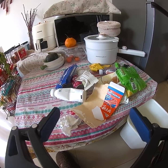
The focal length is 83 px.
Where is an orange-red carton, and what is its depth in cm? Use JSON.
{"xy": [111, 101], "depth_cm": 31.3}
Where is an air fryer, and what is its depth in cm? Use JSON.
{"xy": [43, 36], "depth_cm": 53.0}
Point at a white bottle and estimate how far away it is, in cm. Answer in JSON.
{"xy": [69, 94], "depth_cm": 33.2}
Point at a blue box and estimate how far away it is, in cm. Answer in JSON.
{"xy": [67, 76], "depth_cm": 36.5}
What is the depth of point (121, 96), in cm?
29.4
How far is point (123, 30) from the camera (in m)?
0.650
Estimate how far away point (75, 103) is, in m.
0.335
